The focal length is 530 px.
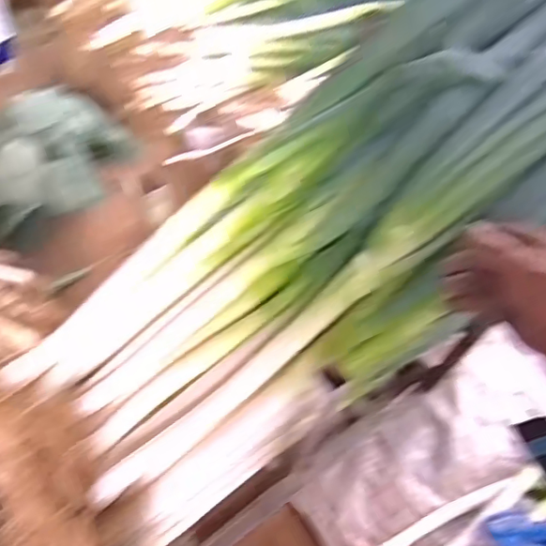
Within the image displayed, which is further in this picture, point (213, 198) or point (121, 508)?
point (213, 198)

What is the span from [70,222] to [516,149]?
2.547ft

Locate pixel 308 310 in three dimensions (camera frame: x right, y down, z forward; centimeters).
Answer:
(3.3, 4.1, 52.6)

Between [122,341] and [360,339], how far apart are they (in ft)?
0.831

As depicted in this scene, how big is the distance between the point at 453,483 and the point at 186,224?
0.600 meters

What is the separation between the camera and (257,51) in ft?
4.233

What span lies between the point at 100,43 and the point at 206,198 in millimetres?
862

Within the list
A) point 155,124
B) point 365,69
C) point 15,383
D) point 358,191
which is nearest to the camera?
point 15,383

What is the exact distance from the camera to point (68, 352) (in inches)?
21.35

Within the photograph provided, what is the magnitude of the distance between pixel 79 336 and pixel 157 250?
125mm

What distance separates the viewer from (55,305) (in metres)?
0.861

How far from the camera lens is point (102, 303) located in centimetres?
56.3

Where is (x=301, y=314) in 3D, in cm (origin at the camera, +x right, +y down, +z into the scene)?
(2.6, 4.6, 52.6)

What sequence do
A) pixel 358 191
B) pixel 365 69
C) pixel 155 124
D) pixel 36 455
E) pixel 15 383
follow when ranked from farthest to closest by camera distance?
pixel 155 124 → pixel 365 69 → pixel 358 191 → pixel 15 383 → pixel 36 455

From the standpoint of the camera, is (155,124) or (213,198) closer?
(213,198)

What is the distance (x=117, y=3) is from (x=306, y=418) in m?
1.118

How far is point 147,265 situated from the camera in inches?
22.80

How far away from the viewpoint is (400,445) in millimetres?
852

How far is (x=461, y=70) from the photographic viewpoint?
0.618 m

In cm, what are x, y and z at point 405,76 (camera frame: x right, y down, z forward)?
(13.5, -19.4, 60.9)

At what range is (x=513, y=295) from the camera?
451 mm

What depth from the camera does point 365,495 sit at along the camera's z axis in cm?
79.3

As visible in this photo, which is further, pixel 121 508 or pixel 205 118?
pixel 205 118
